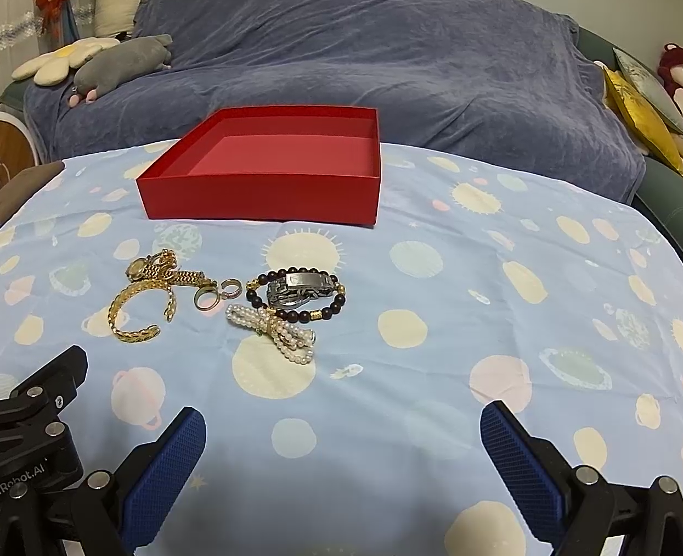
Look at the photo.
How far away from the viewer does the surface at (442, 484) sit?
0.151 meters
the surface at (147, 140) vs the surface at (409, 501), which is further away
the surface at (147, 140)
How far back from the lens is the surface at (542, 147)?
0.801 meters
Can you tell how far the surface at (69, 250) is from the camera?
0.277 meters
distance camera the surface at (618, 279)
0.294 meters
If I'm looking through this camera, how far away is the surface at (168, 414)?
0.170 meters
